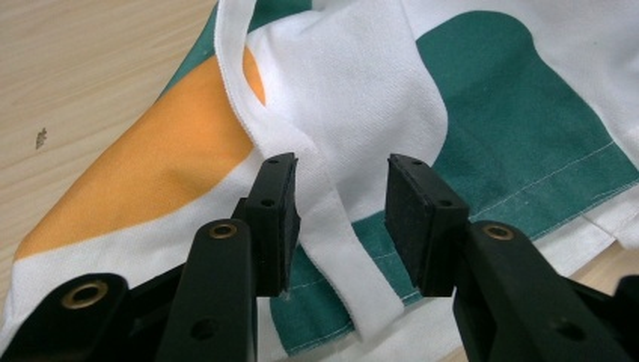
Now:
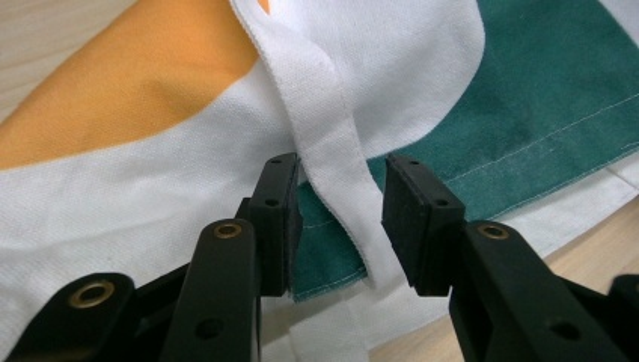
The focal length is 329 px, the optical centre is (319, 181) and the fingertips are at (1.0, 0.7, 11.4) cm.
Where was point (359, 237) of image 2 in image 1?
[346, 294]
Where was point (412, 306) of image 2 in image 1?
[399, 357]
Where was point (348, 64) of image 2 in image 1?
[331, 145]
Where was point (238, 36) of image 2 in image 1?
[238, 125]
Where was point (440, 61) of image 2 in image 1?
[411, 135]
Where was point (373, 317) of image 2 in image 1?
out of view
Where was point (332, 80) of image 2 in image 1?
[316, 161]
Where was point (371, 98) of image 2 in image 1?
[352, 172]
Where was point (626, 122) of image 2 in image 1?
[592, 175]
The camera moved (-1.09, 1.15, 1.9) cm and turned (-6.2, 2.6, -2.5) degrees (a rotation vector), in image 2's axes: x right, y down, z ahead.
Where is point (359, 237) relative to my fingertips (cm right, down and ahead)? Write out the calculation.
In image 1: (346, 294)
Lens distortion: small
With the camera's turn undone = (346, 294) rotated by (6.2, -2.6, 2.5) degrees = (326, 256)
Shift in x = 326 − 359 = -33 px
Pixels from centre = 326 − 319 = 7 px
Depth = (focal length × move right − pixels from centre × move ahead) ÷ shift = (329 × (-1.09) − 7 × 1.9) ÷ (-33) = (-358.61 − 13.3) ÷ (-33) = -371.91 ÷ (-33) = 11.3 cm
Right of the camera = (x − centre x) × depth ÷ focal length = (359 − 319) × 11.3 ÷ 329 = 1.4 cm
Down from the camera = (y − centre y) × depth ÷ focal length = (237 − 181) × 11.3 ÷ 329 = 1.9 cm
Offset = (right, down, depth) − fingertips = (1.4, 1.9, 11.3) − (1.0, 0.7, 11.4) = (0.4, 1.2, -0.1) cm
If I closed now, would that point be between the fingertips? maybe
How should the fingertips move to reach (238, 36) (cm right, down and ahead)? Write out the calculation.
In image 1: (238, 125)
Lens distortion: small
With the camera's turn undone = (238, 125) rotated by (6.2, -2.6, 2.5) degrees = (223, 83)
Shift in y = 83 − 36 = 47 px
Pixels from centre = 83 − 181 = -98 px
Depth = (focal length × move down − pixels from centre × move ahead) ÷ shift = (329 × 1.15 − (-98) × 1.9) ÷ 47 = (378.35 − (-186.2)) ÷ 47 = 564.55 ÷ 47 = 12.0 cm
Right of the camera = (x − centre x) × depth ÷ focal length = (238 − 319) × 12.0 ÷ 329 = -3.0 cm
Down from the camera = (y − centre y) × depth ÷ focal length = (36 − 181) × 12.0 ÷ 329 = -5.3 cm
Offset = (right, down, depth) − fingertips = (-3.0, -5.3, 12.0) − (1.0, 0.7, 11.4) = (-4.0, -6.0, 0.6) cm
If I closed now, would that point be between the fingertips? no
